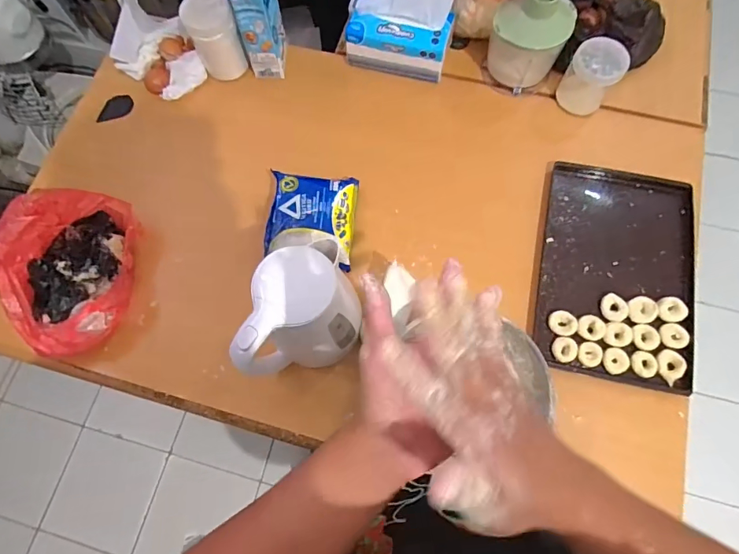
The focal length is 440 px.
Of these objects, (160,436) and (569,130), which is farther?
(160,436)

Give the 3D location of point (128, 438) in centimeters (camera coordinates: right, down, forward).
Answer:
(-72.0, 48.4, 131.2)

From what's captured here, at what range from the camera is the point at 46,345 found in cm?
67.1

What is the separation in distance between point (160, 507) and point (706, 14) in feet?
5.833

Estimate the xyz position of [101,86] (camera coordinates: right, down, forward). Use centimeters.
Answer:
(-51.9, -36.9, 85.1)

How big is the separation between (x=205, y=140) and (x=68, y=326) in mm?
404

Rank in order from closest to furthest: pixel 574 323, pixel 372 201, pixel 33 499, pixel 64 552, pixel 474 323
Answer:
pixel 474 323 → pixel 574 323 → pixel 372 201 → pixel 64 552 → pixel 33 499

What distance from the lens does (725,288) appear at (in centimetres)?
153.0

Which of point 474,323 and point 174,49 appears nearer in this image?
point 474,323

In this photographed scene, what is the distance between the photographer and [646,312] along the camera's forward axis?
2.268 ft

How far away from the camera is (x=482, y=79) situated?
0.841m

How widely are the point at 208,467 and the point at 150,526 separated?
208 millimetres

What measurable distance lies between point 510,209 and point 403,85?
1.048ft

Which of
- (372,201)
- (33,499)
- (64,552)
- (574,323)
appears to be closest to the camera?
(574,323)

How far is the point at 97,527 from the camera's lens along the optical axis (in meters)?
1.252

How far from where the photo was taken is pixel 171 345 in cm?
71.9

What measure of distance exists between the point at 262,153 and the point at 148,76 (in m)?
0.273

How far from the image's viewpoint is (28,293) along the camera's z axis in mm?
654

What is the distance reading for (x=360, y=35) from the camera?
0.794m

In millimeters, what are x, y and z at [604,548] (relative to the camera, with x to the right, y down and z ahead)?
(144, 166, 269)

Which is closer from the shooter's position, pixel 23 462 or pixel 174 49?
pixel 174 49

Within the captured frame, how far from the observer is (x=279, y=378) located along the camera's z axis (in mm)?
694

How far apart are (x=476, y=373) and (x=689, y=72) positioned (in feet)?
2.847
